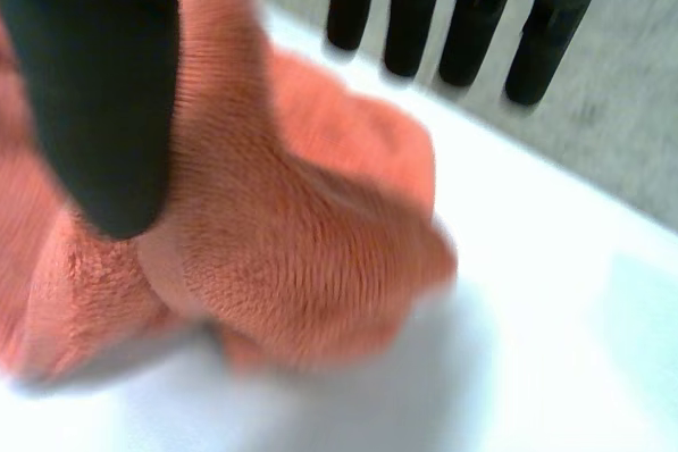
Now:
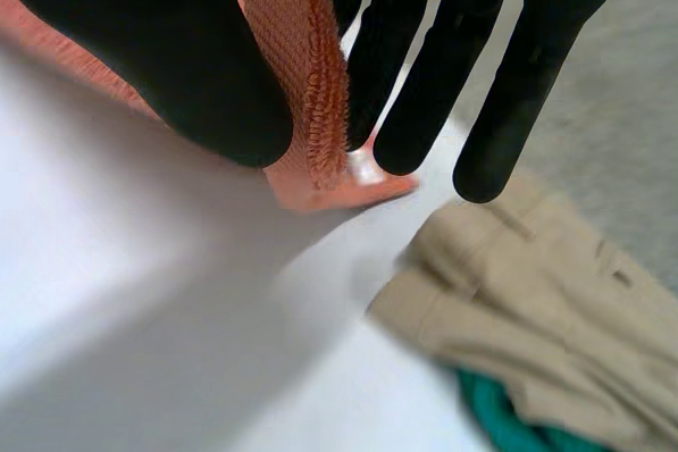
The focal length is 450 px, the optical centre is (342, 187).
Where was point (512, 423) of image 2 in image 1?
out of view
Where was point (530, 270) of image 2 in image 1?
out of view
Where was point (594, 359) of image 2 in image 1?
out of view
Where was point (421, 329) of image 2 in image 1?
out of view
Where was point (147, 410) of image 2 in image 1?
out of view
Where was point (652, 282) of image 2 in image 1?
out of view
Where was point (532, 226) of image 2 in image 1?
out of view
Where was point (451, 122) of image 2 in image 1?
[632, 213]
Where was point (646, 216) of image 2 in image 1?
out of view
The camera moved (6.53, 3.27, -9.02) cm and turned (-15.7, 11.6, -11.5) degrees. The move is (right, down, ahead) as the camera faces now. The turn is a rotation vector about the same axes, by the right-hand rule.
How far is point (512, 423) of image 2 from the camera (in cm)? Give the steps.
Same point in image 1: out of view, so can't triangulate
Depth ≈ 26.7 cm
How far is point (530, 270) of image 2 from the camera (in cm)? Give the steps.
Same point in image 1: out of view, so can't triangulate
Depth ≈ 28.2 cm
